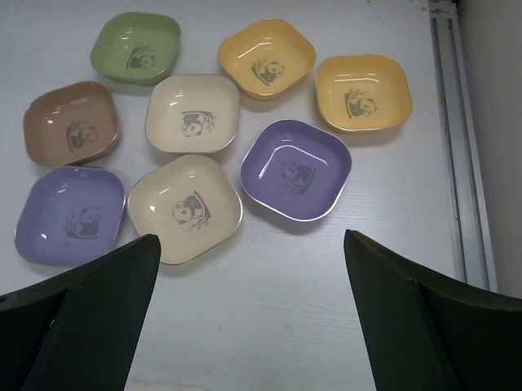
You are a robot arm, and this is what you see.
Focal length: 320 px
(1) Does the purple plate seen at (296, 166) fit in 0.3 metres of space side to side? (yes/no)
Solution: Yes.
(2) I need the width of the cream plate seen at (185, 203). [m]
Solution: 0.144
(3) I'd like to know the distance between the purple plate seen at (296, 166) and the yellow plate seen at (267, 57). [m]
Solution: 0.217
